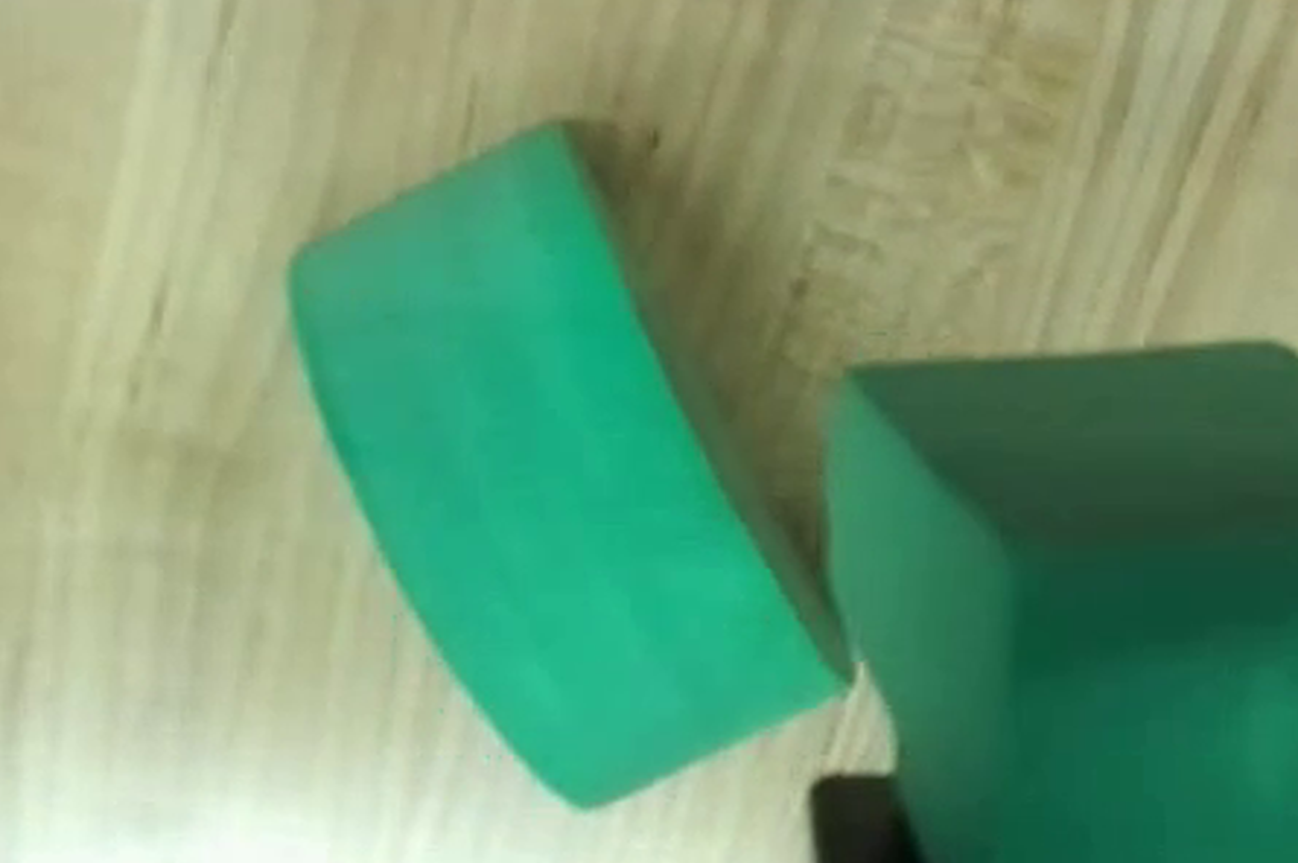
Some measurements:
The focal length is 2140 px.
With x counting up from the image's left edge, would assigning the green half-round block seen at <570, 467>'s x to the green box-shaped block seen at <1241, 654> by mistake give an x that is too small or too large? too small
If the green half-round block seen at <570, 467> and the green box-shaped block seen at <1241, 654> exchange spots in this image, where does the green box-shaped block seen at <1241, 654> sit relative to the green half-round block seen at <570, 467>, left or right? left
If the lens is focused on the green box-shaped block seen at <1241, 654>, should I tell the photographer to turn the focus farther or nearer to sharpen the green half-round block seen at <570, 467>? farther
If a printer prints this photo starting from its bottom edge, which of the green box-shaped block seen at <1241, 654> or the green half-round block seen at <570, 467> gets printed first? the green box-shaped block
